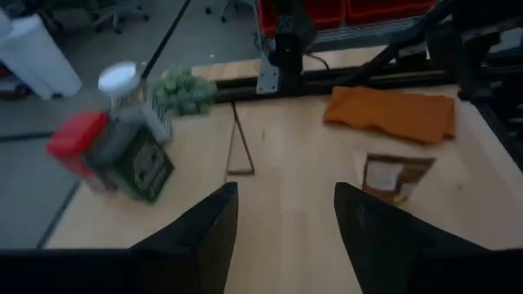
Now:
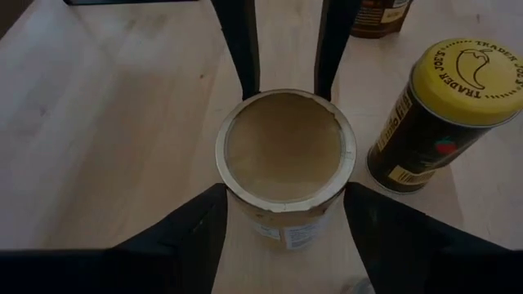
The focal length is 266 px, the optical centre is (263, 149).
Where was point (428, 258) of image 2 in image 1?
on the gripper
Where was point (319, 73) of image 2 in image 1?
moved
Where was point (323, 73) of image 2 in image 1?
moved
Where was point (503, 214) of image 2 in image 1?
out of view
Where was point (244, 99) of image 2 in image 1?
moved
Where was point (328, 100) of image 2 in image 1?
moved
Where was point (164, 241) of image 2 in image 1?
on the gripper
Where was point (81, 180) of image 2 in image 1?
out of view
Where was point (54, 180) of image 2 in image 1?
out of view
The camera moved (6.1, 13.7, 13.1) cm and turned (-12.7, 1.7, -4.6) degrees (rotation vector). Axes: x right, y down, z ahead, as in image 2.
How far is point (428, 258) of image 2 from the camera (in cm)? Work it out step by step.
In image 1: it moves with the camera, so can't triangulate
Depth ~ 6.1 cm
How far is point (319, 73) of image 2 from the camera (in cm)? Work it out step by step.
In image 1: it moved, so can't triangulate
Depth ~ 11.4 cm
